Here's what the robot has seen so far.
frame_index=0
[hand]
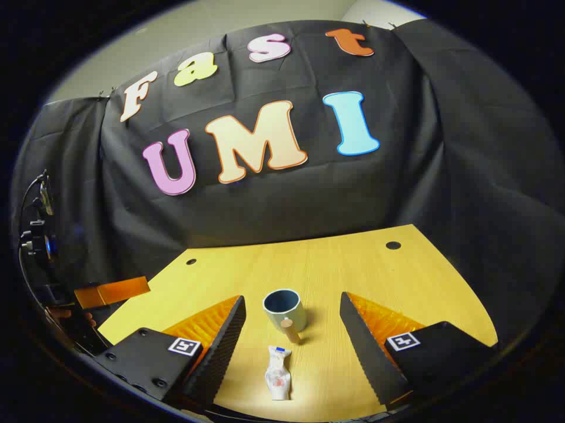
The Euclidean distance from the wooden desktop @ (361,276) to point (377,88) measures 80 cm.
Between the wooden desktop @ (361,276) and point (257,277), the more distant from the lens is point (257,277).
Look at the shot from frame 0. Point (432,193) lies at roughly 62 cm from the camera.
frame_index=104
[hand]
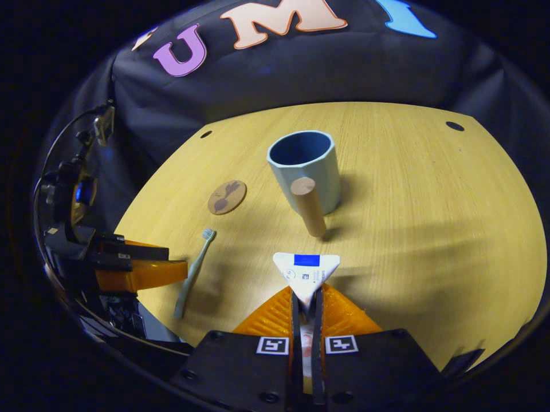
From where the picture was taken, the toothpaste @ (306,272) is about 13 cm away.
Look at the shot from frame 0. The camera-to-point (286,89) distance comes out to 60 cm.
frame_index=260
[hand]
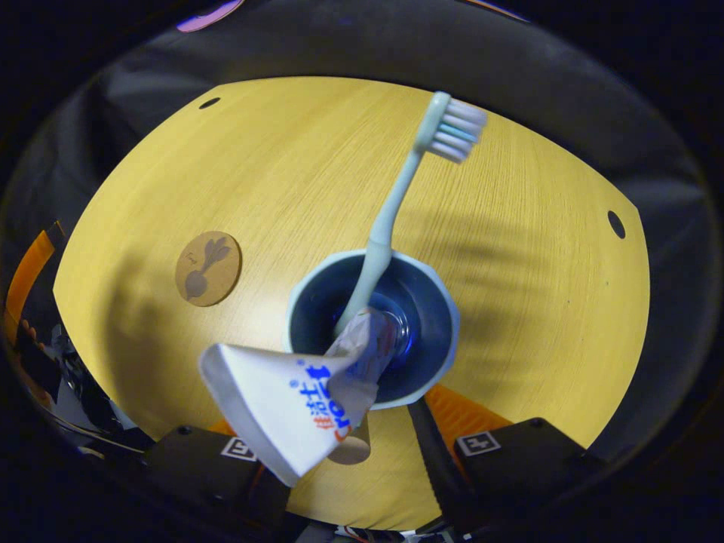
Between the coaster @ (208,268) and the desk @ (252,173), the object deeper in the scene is the desk.
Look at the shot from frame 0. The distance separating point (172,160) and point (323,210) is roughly 71 cm.
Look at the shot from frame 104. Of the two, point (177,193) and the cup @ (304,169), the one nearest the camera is the cup @ (304,169).
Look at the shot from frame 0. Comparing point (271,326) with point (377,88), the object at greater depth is point (377,88).
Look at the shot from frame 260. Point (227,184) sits 24 cm from the camera.
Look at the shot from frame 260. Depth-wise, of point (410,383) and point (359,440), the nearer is point (359,440).
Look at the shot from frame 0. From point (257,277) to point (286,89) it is 80 cm.
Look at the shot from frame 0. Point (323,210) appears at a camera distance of 74 cm.
